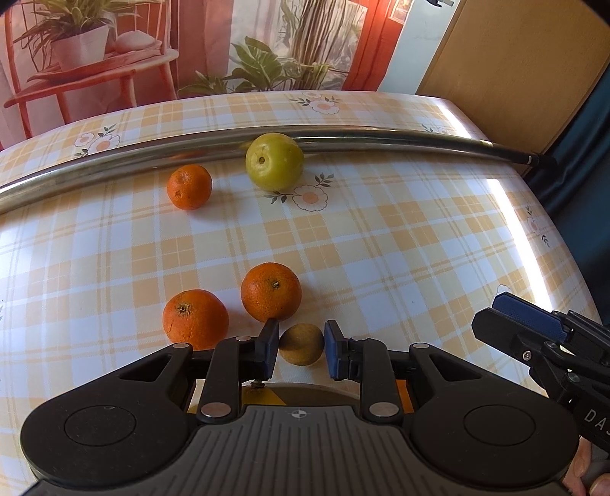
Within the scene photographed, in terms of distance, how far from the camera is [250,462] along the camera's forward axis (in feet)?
0.144

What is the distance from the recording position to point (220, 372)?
0.077 metres

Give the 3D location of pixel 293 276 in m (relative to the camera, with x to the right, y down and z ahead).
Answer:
(-0.004, 0.011, 0.175)

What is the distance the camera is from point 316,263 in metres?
0.211

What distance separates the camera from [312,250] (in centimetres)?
21.6

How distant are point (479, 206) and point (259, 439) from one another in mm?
338

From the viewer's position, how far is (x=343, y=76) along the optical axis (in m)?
0.579

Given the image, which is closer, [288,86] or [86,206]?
[86,206]

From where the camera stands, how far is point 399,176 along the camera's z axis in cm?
28.0

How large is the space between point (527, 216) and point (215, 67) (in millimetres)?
657

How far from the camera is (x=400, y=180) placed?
27.7cm

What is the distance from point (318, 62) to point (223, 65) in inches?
8.36

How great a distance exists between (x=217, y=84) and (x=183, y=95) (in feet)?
0.270

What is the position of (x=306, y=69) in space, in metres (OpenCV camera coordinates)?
(0.014, -0.430, 0.552)

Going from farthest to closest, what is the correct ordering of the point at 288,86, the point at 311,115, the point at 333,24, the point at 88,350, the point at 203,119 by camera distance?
the point at 288,86 → the point at 333,24 → the point at 311,115 → the point at 203,119 → the point at 88,350

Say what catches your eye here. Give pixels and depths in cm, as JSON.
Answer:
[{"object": "checked bench", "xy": [381, 245], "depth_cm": 23.0}, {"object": "metal pole", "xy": [115, 168], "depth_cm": 20.2}]

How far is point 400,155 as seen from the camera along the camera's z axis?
299 millimetres

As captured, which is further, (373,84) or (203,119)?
(373,84)
